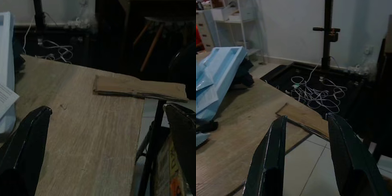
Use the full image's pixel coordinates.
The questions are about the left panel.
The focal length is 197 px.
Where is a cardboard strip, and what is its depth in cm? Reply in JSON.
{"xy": [139, 88], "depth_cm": 31.3}
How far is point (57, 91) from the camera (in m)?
0.318
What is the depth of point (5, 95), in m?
0.252
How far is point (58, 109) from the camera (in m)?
0.290
